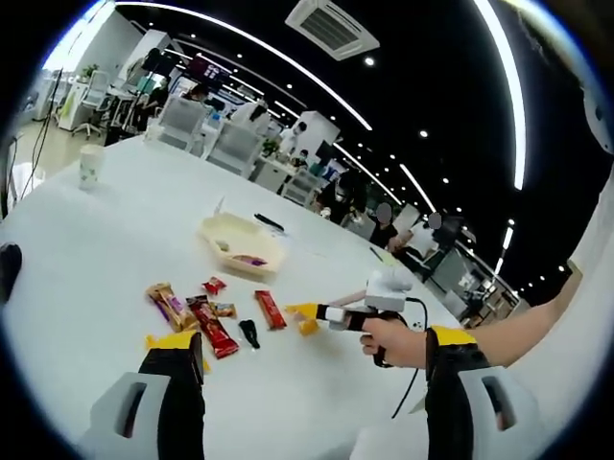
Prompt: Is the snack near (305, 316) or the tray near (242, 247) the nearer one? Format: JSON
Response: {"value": "snack"}

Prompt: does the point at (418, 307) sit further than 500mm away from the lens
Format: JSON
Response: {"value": true}

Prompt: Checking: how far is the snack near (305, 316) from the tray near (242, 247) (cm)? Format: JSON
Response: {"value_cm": 22.2}

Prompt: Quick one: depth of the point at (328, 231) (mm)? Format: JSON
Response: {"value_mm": 1140}

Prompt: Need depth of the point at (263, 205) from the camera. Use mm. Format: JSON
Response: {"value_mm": 841}

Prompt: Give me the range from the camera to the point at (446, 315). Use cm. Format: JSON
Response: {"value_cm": 118.6}

